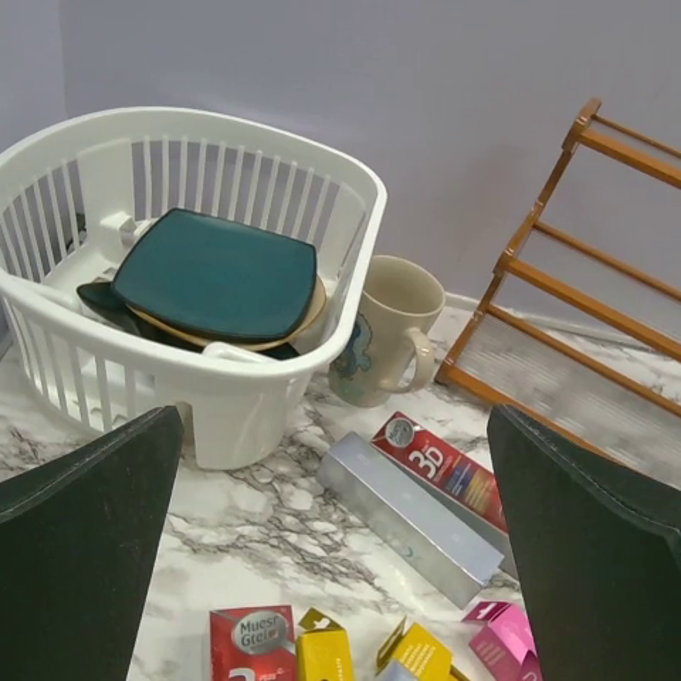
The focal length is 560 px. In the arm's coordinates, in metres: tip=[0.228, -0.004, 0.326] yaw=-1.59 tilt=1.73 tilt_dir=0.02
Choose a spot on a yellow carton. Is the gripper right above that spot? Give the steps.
Yellow carton: pixel (321, 644)
Spot straight below the gripper: below the image
Gap right in the image ≈ 0.057 m
Gap up in the image ≈ 0.052 m
Image right, in the arm's axes = (cos(yaw), sin(yaw)) = (cos(-1.59), sin(-1.59)) = (-0.019, -1.000)
Image up, in the arm's axes = (-sin(yaw), cos(yaw)) = (1.000, -0.019)
Move = gap right * image right + gap up * image up = 0.057 * (-0.019, -1.000) + 0.052 * (1.000, -0.019) = (0.051, -0.058) m
Goal = tip + move = (0.228, -0.004) + (0.051, -0.058) = (0.279, -0.062) m
Length of the move = sqrt(0.051^2 + (-0.058)^2) = 0.077 m
Lined up (within 0.02 m)? 0.077 >= 0.02, so no
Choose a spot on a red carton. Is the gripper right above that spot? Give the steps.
Red carton: pixel (253, 649)
Spot straight below the gripper: below the image
Gap right in the image ≈ 0.012 m
Gap up in the image ≈ 0.044 m
Image right, in the arm's axes = (cos(yaw), sin(yaw)) = (cos(-1.59), sin(-1.59)) = (-0.019, -1.000)
Image up, in the arm's axes = (-sin(yaw), cos(yaw)) = (1.000, -0.019)
Move = gap right * image right + gap up * image up = 0.012 * (-0.019, -1.000) + 0.044 * (1.000, -0.019) = (0.044, -0.013) m
Goal = tip + move = (0.228, -0.004) + (0.044, -0.013) = (0.272, -0.017) m
Length of the move = sqrt(0.044^2 + (-0.013)^2) = 0.046 m
Lined up (within 0.02 m)? 0.046 >= 0.02, so no
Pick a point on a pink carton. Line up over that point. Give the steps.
Pink carton: pixel (504, 644)
Spot straight below the gripper: below the image
Gap right in the image ≈ 0.197 m
Gap up in the image ≈ 0.067 m
Image right, in the arm's axes = (cos(yaw), sin(yaw)) = (cos(-1.59), sin(-1.59)) = (-0.019, -1.000)
Image up, in the arm's axes = (-sin(yaw), cos(yaw)) = (1.000, -0.019)
Move = gap right * image right + gap up * image up = 0.197 * (-0.019, -1.000) + 0.067 * (1.000, -0.019) = (0.063, -0.198) m
Goal = tip + move = (0.228, -0.004) + (0.063, -0.198) = (0.291, -0.202) m
Length of the move = sqrt(0.063^2 + (-0.198)^2) = 0.208 m
Lined up before moving (within 0.02 m)? 0.208 >= 0.02, so no
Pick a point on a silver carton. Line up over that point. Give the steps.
Silver carton: pixel (434, 542)
Spot straight below the gripper: below the image
Gap right in the image ≈ 0.145 m
Gap up in the image ≈ 0.137 m
Image right, in the arm's axes = (cos(yaw), sin(yaw)) = (cos(-1.59), sin(-1.59)) = (-0.019, -1.000)
Image up, in the arm's axes = (-sin(yaw), cos(yaw)) = (1.000, -0.019)
Move = gap right * image right + gap up * image up = 0.145 * (-0.019, -1.000) + 0.137 * (1.000, -0.019) = (0.134, -0.148) m
Goal = tip + move = (0.228, -0.004) + (0.134, -0.148) = (0.362, -0.152) m
Length of the move = sqrt(0.134^2 + (-0.148)^2) = 0.200 m
Lined up before moving (within 0.02 m)? 0.200 >= 0.02, so no
